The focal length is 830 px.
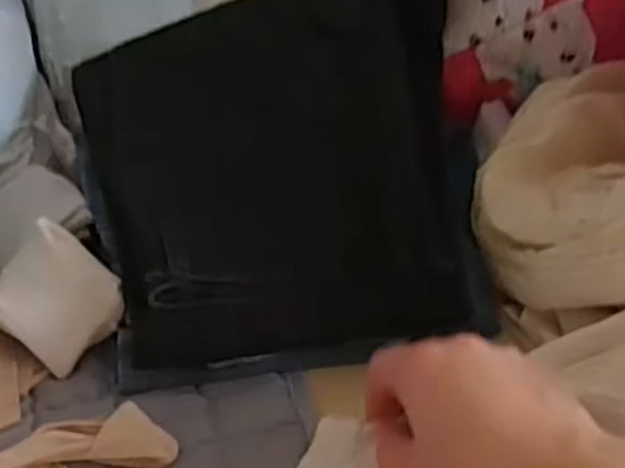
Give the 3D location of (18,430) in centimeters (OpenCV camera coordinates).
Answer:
(-16.3, 10.9, 43.5)

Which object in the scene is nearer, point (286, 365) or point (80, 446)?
point (80, 446)

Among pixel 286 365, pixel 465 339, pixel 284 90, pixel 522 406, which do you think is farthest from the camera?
pixel 284 90

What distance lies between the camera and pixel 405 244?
480 millimetres

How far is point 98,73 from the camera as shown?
587mm

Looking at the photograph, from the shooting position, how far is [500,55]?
617 millimetres

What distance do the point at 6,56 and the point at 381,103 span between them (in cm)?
26.9

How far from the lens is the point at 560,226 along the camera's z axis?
49.9 cm

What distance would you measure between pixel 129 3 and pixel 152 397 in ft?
1.16

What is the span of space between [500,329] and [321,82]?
0.19 metres

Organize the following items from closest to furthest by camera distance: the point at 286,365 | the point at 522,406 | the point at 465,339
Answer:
the point at 522,406, the point at 465,339, the point at 286,365

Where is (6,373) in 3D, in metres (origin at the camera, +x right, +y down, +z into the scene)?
(-0.176, 0.080, 0.453)

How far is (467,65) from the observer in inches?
24.22

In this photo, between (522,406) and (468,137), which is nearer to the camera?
(522,406)

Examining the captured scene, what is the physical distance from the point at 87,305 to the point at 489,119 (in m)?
0.32

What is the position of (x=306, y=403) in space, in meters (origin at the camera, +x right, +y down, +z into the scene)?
(-0.004, 0.096, 0.461)

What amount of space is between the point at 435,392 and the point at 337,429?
8.6 cm

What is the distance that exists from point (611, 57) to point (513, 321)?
0.705ft

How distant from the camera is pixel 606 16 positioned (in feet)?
2.00

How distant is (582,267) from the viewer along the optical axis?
1.557 feet

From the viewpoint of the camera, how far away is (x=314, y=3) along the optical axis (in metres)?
0.59

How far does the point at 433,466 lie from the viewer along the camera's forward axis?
0.35 meters

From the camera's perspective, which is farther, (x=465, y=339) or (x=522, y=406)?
(x=465, y=339)
